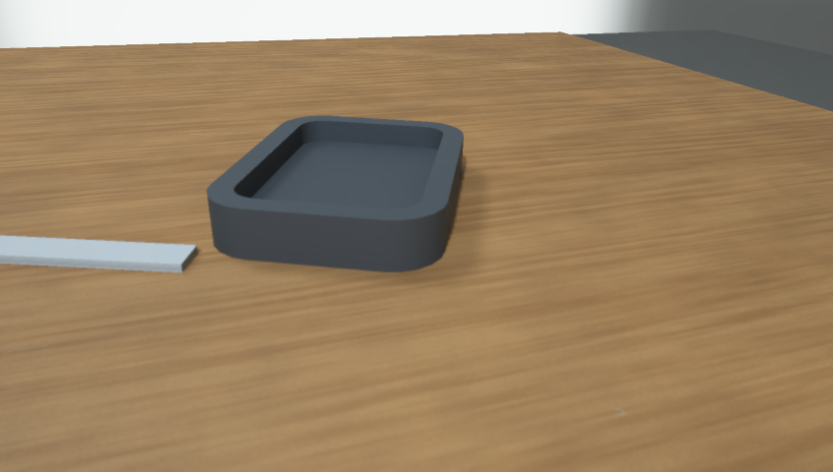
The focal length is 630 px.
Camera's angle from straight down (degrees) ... 64
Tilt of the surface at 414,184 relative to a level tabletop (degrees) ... 0
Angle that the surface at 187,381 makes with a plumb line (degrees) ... 90
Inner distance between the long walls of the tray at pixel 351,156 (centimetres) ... 6.6
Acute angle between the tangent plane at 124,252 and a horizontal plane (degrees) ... 0
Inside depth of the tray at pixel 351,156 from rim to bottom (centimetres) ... 1.0
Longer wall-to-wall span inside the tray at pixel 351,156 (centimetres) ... 9.5
